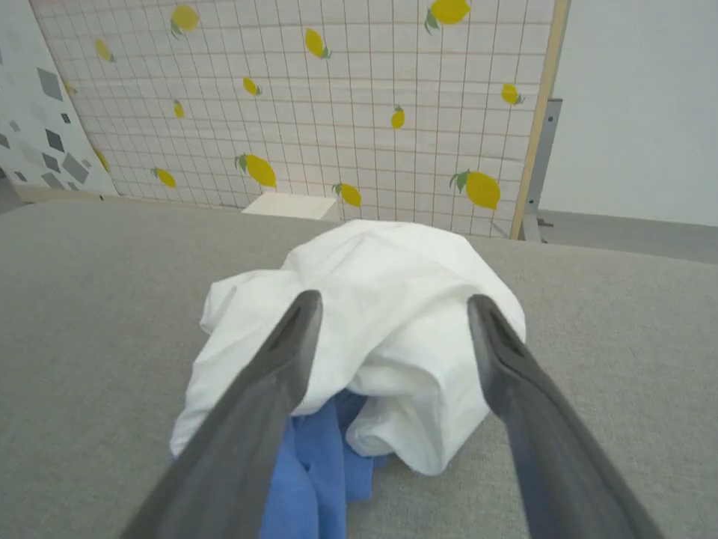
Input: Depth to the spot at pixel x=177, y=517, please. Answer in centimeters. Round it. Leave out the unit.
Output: 5
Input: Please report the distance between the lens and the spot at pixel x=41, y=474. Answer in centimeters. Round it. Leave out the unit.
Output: 21
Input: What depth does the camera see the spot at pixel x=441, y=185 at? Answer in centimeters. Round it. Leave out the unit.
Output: 86
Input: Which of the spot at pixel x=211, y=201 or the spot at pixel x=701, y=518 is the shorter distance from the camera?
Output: spot at pixel x=701, y=518
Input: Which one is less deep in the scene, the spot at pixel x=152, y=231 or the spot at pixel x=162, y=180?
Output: spot at pixel x=152, y=231
